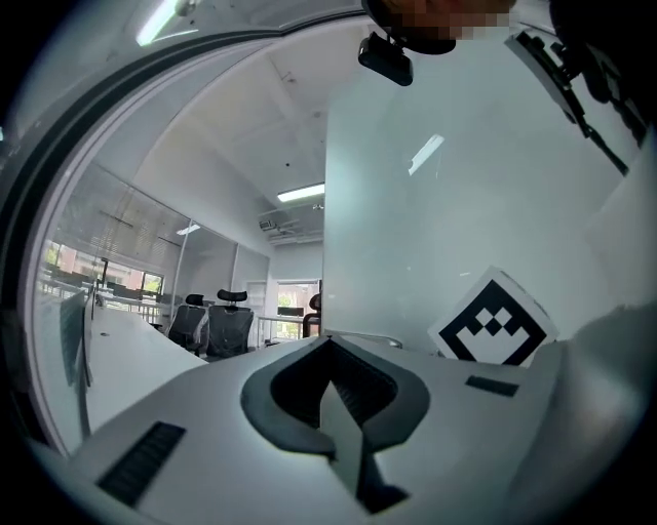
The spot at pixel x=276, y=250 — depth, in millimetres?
Close to 4723 mm.
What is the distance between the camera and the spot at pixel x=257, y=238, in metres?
The camera is 3.95 m from the spot at pixel x=257, y=238.
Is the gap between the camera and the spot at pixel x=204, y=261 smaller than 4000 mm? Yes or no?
yes
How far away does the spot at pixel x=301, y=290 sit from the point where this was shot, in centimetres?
439 cm or so.
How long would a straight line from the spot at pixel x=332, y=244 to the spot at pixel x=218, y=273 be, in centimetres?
Looks like 336 cm.
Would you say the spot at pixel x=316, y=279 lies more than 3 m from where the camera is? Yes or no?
yes
